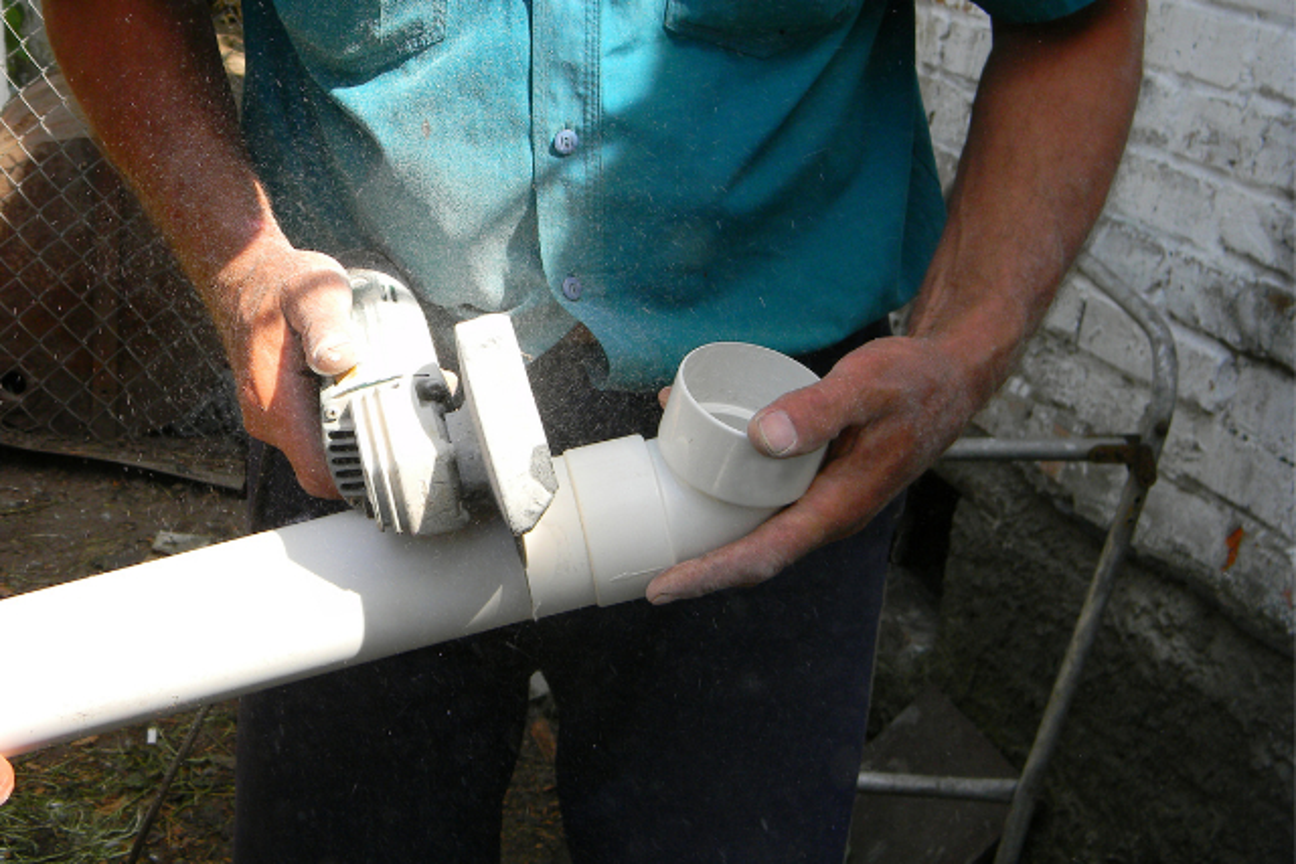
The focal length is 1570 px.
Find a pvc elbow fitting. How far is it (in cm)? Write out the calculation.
Pixel: (667, 484)
Endpoints: (533, 599), (804, 367)
Span in pixels = √((804 - 533)² + (599 - 367)²) = 357 px
True span ≈ 20.0 cm
Distance = focal length × true span / span in pixels = 1570 × 20.0 / 357 = 88.0 cm
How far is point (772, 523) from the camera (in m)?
0.89
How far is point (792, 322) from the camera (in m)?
0.98
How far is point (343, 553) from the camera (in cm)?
88.0
